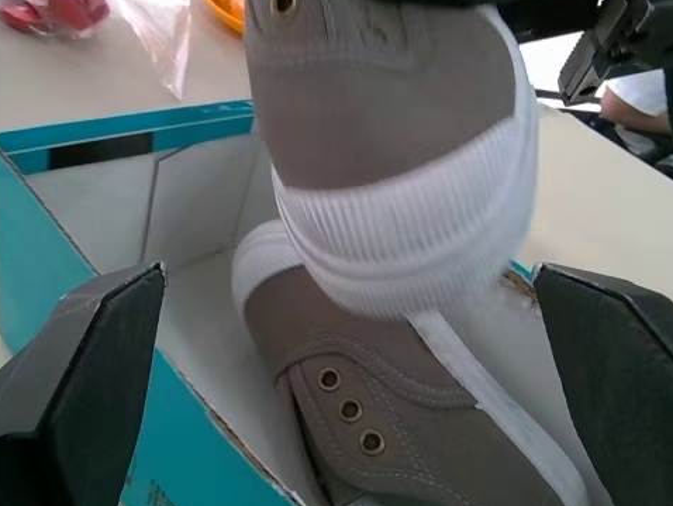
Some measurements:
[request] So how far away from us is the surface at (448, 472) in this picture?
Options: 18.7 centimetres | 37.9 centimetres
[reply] 18.7 centimetres
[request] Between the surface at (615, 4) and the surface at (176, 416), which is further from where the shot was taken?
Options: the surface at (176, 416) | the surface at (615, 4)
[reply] the surface at (615, 4)
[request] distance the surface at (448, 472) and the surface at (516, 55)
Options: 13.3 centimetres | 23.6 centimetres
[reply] 13.3 centimetres
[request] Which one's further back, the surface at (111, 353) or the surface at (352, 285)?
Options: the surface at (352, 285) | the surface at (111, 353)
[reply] the surface at (352, 285)
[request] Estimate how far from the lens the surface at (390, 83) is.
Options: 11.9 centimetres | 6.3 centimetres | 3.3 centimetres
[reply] 11.9 centimetres
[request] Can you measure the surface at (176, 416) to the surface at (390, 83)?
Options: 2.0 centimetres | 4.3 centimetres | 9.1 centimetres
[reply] 9.1 centimetres
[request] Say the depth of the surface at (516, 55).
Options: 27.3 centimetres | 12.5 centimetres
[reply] 12.5 centimetres
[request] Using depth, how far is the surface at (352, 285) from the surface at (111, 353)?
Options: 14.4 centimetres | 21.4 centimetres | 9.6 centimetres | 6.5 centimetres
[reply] 6.5 centimetres
